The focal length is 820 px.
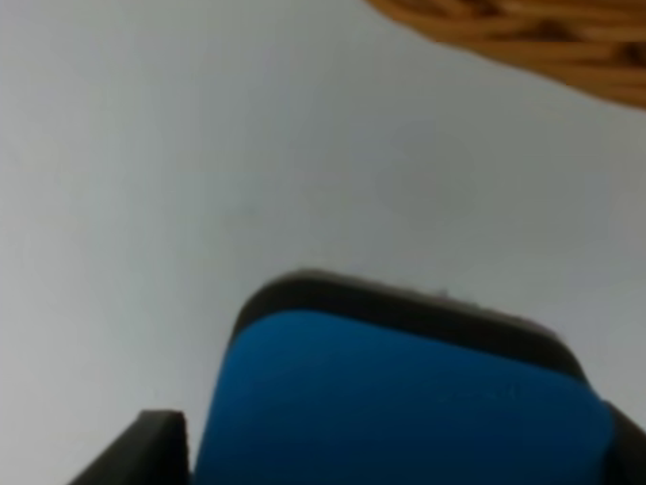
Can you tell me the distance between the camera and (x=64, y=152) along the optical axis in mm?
193

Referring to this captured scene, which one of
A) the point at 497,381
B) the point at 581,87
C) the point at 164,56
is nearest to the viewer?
the point at 497,381

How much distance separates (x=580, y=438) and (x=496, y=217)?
0.339 ft

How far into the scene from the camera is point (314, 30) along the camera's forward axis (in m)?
0.191

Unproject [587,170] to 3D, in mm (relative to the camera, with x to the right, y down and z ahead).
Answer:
(65, -18, 201)

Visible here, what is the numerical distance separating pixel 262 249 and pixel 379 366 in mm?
97

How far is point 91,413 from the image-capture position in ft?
0.672

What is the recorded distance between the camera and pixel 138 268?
0.199 m

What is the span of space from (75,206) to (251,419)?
10.6cm

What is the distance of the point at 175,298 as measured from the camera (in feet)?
0.659

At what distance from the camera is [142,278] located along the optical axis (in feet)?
0.654

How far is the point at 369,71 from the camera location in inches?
7.61

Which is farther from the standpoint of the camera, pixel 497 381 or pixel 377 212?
pixel 377 212

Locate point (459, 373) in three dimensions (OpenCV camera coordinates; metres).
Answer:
(0.018, 0.017, 0.106)

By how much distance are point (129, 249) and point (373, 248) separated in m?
0.058

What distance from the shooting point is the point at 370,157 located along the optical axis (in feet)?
0.647

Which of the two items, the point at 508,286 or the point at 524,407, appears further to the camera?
the point at 508,286

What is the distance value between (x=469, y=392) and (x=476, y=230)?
0.100 metres

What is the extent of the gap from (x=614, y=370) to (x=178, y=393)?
11.1 cm

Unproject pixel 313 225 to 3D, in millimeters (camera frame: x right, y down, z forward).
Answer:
(-2, -4, 200)

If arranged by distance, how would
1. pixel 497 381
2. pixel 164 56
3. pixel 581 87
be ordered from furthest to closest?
pixel 164 56, pixel 581 87, pixel 497 381

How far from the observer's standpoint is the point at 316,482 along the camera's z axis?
0.106 metres

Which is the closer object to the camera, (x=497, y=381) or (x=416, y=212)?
(x=497, y=381)
